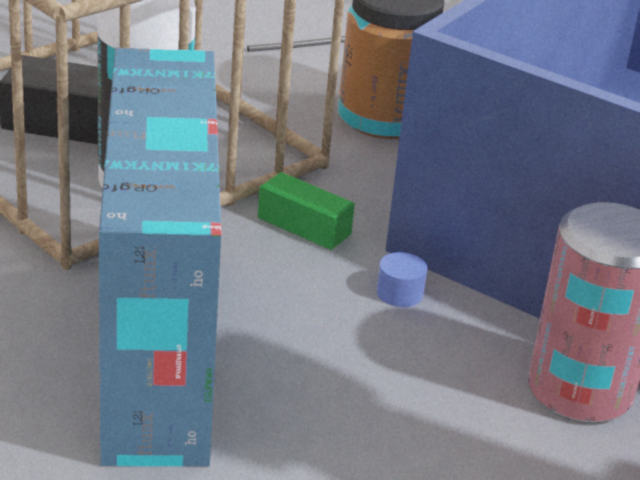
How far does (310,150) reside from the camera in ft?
3.605

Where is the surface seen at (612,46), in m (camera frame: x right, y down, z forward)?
(0.251, -0.166, 1.225)

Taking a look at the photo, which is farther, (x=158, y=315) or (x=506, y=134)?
(x=506, y=134)

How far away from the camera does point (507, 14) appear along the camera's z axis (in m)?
1.006

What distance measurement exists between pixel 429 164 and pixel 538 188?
0.080m

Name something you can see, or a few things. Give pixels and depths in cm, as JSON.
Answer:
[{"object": "box", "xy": [159, 260], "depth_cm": 72.9}, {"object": "can", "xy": [591, 316], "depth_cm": 82.3}]

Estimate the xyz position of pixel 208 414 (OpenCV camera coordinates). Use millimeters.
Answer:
(-61, 96, 789)

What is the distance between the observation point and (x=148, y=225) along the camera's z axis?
724 millimetres

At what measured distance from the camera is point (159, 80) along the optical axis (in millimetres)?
855

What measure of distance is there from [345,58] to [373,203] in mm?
136

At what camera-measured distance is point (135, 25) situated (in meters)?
0.960

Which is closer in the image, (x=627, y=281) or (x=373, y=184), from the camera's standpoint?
(x=627, y=281)

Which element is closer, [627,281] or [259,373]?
[627,281]

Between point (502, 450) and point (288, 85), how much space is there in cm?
32.3

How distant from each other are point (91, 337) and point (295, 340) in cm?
12.9

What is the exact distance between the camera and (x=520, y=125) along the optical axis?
899mm

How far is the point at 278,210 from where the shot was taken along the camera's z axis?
1.014 meters

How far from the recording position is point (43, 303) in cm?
92.6
